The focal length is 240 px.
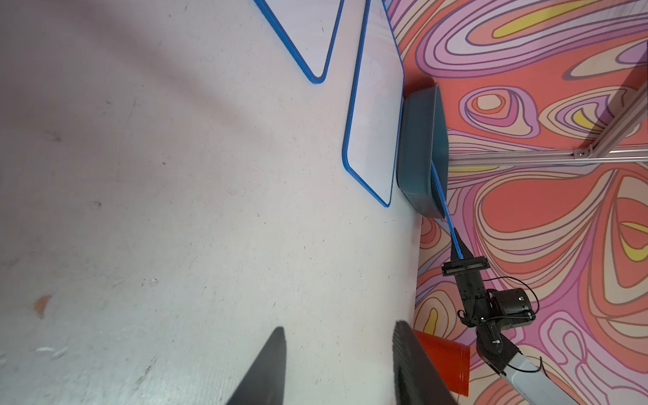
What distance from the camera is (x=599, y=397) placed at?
539mm

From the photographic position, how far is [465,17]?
0.415 m

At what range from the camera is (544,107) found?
0.568 meters

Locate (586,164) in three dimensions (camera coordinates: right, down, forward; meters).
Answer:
(0.750, -0.101, 0.666)

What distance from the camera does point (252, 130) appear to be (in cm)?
18.7

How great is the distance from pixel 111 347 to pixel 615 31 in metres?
0.728

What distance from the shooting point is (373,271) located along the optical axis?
418 mm

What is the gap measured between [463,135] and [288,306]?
0.730m

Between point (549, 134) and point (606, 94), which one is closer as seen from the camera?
point (606, 94)

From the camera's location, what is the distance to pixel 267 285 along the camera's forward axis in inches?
8.10

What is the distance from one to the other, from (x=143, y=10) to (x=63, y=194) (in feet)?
0.301

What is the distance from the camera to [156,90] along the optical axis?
0.132 meters

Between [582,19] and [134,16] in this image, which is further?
[582,19]

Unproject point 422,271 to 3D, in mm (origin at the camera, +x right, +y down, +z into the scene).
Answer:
(332, 216, 805)

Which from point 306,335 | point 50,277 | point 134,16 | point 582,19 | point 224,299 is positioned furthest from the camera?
point 582,19

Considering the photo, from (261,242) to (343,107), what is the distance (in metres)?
0.198

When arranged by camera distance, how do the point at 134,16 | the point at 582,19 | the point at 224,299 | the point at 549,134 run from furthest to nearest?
1. the point at 549,134
2. the point at 582,19
3. the point at 224,299
4. the point at 134,16

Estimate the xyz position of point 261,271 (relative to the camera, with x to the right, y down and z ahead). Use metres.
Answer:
(-0.050, 0.052, 0.198)

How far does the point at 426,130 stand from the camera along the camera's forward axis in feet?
1.613

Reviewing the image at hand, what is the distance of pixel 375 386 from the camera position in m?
0.447

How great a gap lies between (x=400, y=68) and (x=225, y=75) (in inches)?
18.05

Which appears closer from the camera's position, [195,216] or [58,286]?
[58,286]

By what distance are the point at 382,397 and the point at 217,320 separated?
0.478m
